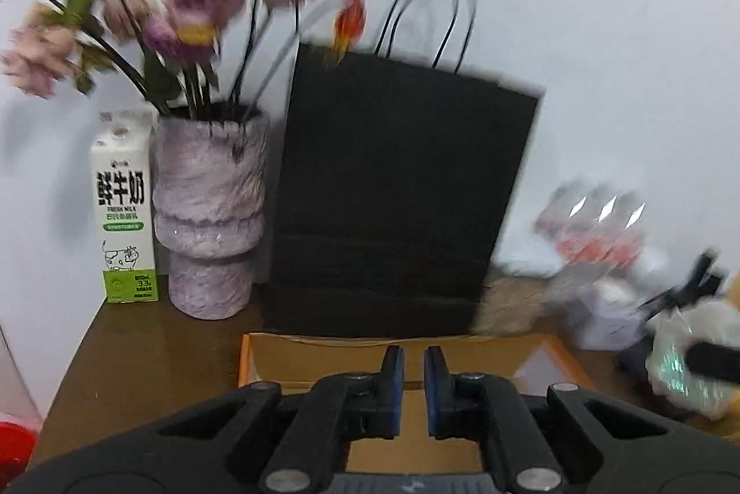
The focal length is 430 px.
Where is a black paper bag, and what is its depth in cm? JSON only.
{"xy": [395, 199], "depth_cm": 44.9}
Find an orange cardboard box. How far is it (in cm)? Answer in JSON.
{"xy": [316, 359], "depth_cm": 40.5}
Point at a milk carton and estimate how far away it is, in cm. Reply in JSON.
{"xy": [123, 210], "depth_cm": 39.8}
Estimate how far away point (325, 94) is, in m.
0.386
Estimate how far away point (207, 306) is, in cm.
46.1
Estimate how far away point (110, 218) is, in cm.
39.5
